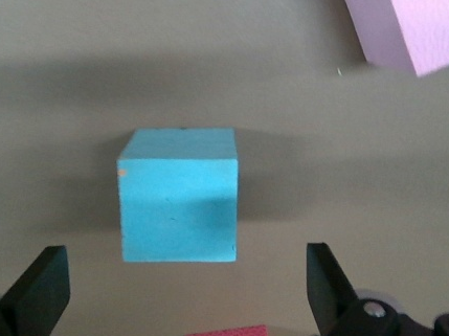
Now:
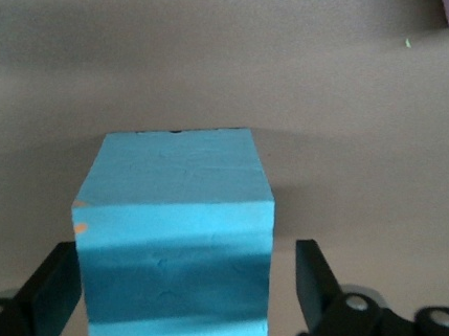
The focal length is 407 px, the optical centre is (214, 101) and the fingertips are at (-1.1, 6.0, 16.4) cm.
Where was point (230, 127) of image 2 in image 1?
[219, 126]
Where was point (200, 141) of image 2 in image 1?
[198, 133]
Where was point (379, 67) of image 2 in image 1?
[321, 88]
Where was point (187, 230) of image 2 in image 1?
[185, 177]
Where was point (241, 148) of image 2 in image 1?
[224, 136]
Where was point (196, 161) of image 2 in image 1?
[194, 142]
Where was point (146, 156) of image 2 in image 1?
[162, 139]
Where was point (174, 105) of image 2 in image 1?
[182, 113]
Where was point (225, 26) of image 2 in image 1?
[217, 61]
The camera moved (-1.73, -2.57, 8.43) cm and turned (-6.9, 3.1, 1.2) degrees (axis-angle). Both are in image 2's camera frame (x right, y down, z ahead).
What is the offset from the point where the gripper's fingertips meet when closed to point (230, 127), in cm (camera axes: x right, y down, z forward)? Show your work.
Match in image 1: (219, 126)
Lens distortion: small
Without the rotation = (219, 126) rotated by (6.9, -3.1, -1.2) degrees = (197, 77)
Parallax in y = 77 - 127 = -50 px
Pixels from centre = 77 - 101 = -24 px
Depth = (focal length · move down - pixels from centre · move ahead) / parallax = (407 · (-2.57) - (-24) · 8.43) / (-50) = (-1045.99 - (-202.32)) / (-50) = -843.67 / (-50) = 16.9 cm
Right of the camera = (x - centre x) · depth / focal length = (230 - 214) · 16.9 / 407 = 0.7 cm
Down from the camera = (y - centre y) · depth / focal length = (127 - 101) · 16.9 / 407 = 1.1 cm
From the fingertips = (right, down, depth) - fingertips = (0.7, 1.1, 16.9) - (-1.1, 6.0, 16.4) = (1.8, -4.9, 0.5) cm
Would closing now pinch that exact spot? no
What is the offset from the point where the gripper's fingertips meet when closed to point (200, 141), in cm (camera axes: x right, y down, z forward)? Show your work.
Match in image 1: (198, 133)
Lens distortion: small
Without the rotation = (198, 133) rotated by (6.9, -3.1, -1.2) degrees = (176, 84)
Parallax in y = 84 - 141 = -57 px
Pixels from centre = 84 - 101 = -17 px
Depth = (focal length · move down - pixels from centre · move ahead) / parallax = (407 · (-2.57) - (-17) · 8.43) / (-57) = (-1045.99 - (-143.31)) / (-57) = -902.68 / (-57) = 15.8 cm
Right of the camera = (x - centre x) · depth / focal length = (200 - 214) · 15.8 / 407 = -0.5 cm
Down from the camera = (y - centre y) · depth / focal length = (141 - 101) · 15.8 / 407 = 1.6 cm
From the fingertips = (right, down, depth) - fingertips = (-0.5, 1.6, 15.8) - (-1.1, 6.0, 16.4) = (0.6, -4.4, -0.6) cm
Would closing now pinch that exact spot? no
